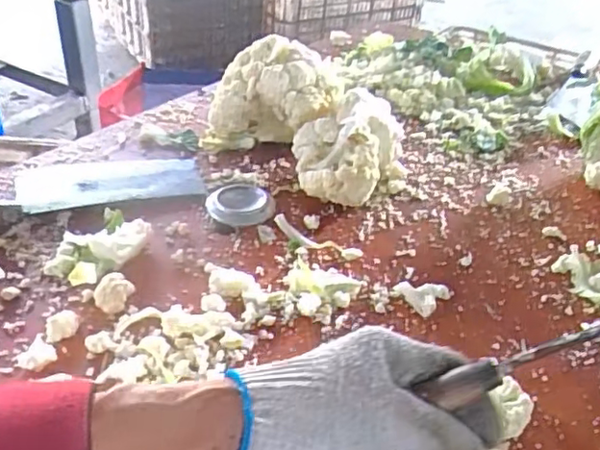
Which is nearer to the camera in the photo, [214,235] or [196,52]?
[214,235]

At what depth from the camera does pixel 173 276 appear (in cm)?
49.1

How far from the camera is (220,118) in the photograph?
632mm

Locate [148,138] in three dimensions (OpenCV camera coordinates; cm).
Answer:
(-16.3, -9.3, 66.7)

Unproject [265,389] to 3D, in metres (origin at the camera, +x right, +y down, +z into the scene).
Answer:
(-0.016, 0.078, 0.295)

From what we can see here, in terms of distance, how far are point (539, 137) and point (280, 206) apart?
0.331m

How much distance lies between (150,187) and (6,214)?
0.132 m

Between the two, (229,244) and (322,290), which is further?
(229,244)

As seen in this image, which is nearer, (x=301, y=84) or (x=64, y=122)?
(x=301, y=84)

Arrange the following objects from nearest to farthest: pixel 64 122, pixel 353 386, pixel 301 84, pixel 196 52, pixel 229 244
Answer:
pixel 353 386
pixel 229 244
pixel 301 84
pixel 64 122
pixel 196 52

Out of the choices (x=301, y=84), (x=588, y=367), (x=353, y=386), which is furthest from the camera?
(x=301, y=84)

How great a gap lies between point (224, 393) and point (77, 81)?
1.093 metres

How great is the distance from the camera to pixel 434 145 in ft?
2.240

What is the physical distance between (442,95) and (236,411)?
1.818ft

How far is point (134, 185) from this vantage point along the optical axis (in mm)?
604

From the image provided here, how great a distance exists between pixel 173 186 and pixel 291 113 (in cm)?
13.5

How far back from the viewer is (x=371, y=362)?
12.52 inches

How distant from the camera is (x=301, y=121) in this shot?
2.004ft

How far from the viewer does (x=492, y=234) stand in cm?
55.9

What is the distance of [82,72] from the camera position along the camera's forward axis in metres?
1.221

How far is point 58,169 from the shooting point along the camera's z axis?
61.3 centimetres

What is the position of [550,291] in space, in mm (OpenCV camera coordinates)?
(203, 54, 502)

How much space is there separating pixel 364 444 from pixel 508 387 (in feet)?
0.445
